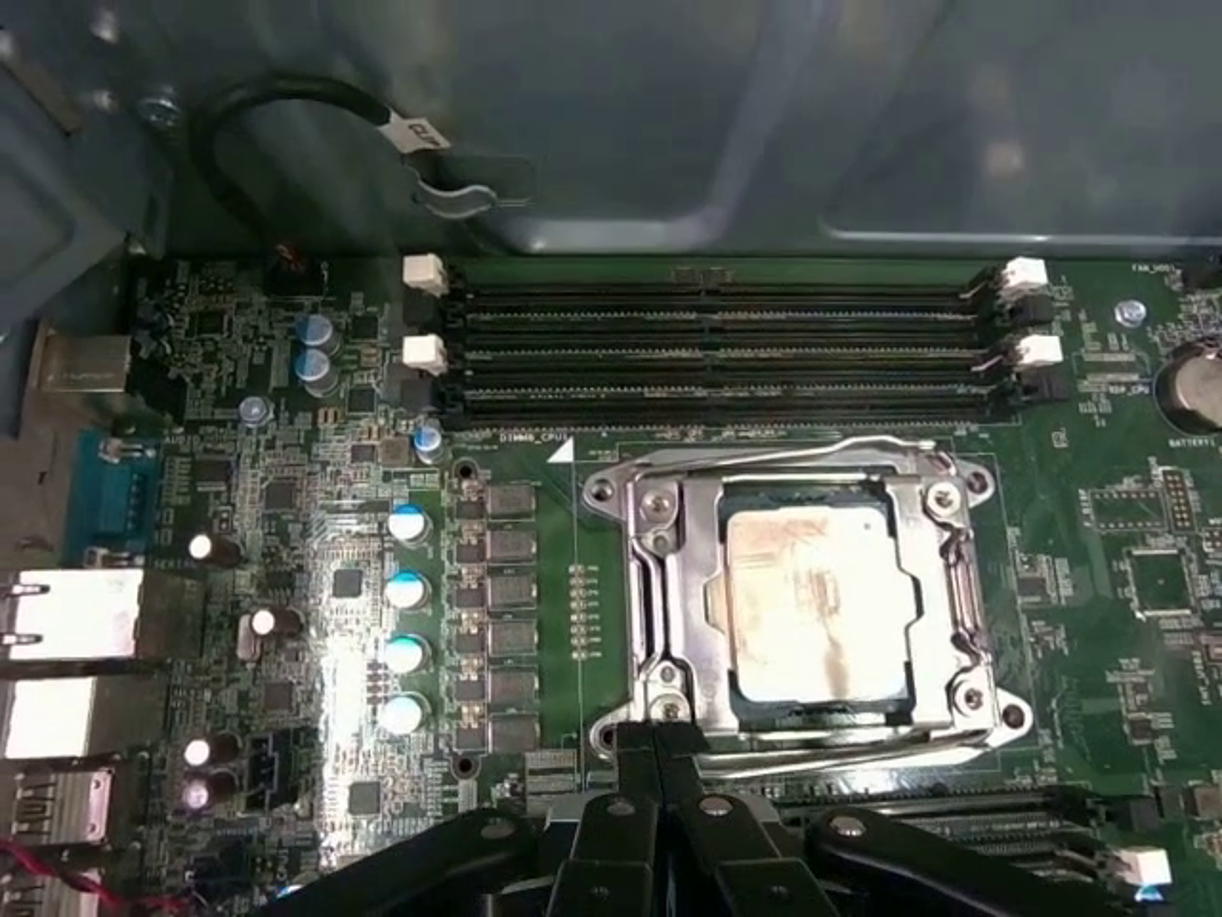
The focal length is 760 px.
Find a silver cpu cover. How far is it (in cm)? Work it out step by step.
Pixel: (808, 616)
Opposite edges: (793, 450), (813, 768)
Apparent span = √((813 - 793)² + (768 - 450)²) = 319 px
True span ≈ 7.3 cm
Distance from the camera = focal length · true span / apparent span = 760 · 7.3 / 319 = 17.4 cm
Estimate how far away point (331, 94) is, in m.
0.138
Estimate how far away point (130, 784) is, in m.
0.152
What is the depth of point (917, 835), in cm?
10.5
